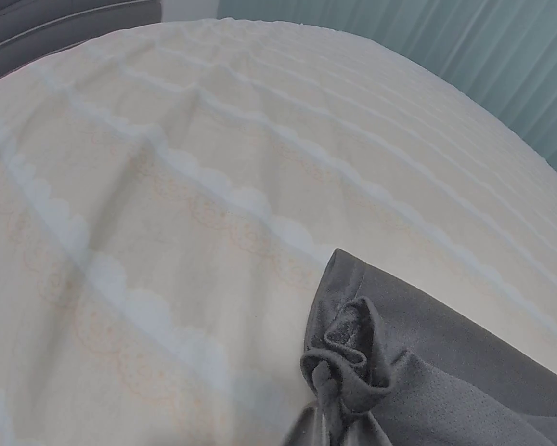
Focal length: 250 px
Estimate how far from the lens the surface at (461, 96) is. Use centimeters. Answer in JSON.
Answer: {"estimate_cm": 72.4}
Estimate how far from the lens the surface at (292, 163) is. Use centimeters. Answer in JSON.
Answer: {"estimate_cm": 17.5}
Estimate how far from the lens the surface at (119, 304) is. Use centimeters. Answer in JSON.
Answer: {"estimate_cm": 9.4}
